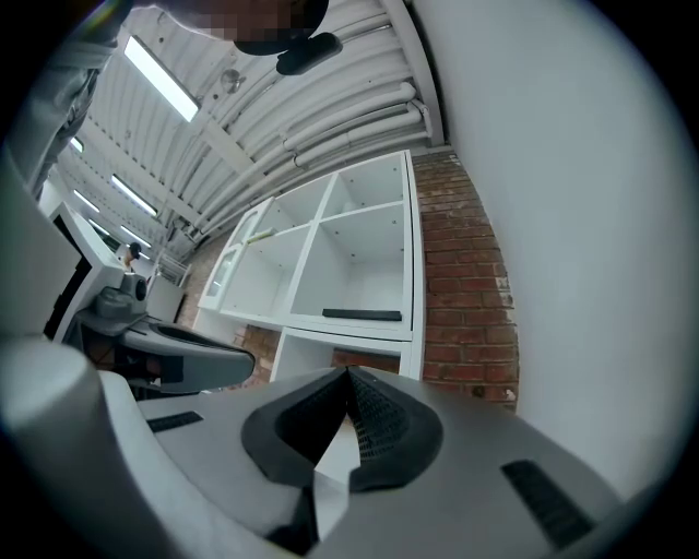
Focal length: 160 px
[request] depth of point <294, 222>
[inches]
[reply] 38.0 inches
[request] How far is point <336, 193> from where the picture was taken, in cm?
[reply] 61.2 centimeters
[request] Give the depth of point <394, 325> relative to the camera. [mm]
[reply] 271 millimeters
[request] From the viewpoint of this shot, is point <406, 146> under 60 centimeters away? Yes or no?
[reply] no
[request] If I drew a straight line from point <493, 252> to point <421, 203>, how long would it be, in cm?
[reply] 45.2 centimeters
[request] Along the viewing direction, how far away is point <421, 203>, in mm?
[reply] 813 millimeters
